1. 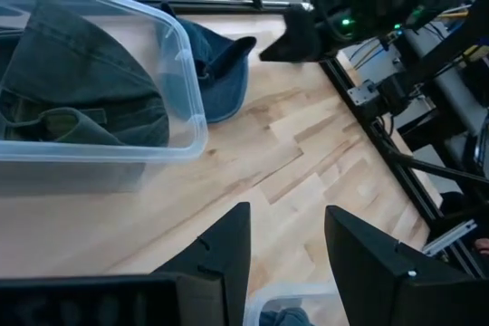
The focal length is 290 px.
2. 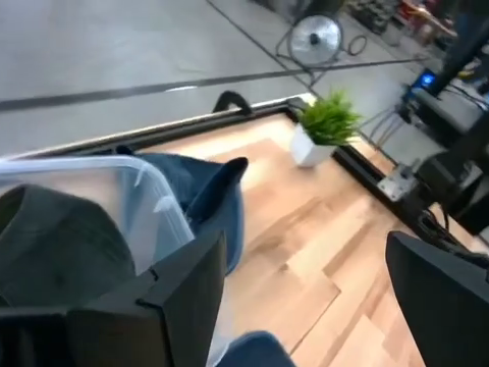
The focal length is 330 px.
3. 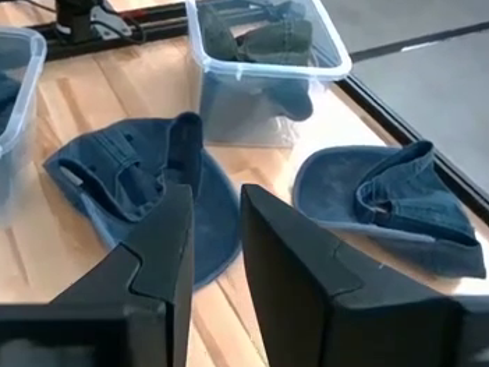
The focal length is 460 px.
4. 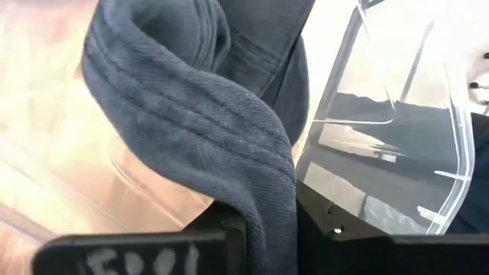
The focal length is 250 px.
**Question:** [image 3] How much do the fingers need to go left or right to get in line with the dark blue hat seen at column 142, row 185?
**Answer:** Left 5.8 centimeters

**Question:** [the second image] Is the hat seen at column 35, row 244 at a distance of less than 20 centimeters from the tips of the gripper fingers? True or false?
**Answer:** False

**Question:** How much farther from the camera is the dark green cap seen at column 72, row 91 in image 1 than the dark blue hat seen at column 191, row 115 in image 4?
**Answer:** 20.8 centimeters

